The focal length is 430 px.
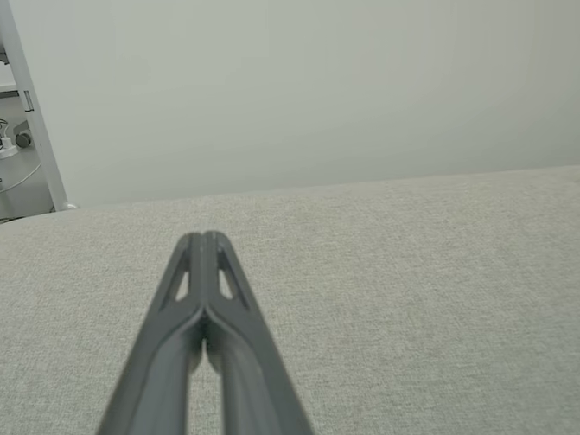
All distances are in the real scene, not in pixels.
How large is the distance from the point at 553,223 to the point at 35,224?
51.4 centimetres

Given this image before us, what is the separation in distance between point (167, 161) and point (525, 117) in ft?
1.861

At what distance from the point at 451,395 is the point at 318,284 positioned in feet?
0.366

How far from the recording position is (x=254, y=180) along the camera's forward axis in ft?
2.430

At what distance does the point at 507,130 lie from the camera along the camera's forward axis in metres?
0.749

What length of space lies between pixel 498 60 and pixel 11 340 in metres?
0.724

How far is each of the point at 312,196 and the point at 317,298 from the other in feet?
0.573

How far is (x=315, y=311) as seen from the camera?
1.002 ft

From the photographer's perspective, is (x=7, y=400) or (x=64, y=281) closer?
(x=7, y=400)

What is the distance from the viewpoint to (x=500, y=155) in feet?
2.525

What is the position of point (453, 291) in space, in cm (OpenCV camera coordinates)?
(11.1, 5.1, 32.7)

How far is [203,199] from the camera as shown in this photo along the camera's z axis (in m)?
0.477

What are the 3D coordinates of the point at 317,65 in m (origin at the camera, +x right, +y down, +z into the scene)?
(0.039, -0.227, 0.655)

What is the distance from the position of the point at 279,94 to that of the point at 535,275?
443 millimetres

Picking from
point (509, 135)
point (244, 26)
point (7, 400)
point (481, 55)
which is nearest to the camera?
point (7, 400)

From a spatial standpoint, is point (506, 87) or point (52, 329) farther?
point (506, 87)

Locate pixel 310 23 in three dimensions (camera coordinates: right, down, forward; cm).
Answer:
(2.8, -27.7, 62.4)

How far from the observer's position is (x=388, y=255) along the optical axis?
0.364 metres

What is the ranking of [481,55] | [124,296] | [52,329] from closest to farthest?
[52,329]
[124,296]
[481,55]

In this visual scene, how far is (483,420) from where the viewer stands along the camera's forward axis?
9.62 inches

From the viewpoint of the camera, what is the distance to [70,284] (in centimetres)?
33.3

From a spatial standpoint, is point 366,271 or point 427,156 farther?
point 427,156

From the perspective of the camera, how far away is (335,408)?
24.5 cm
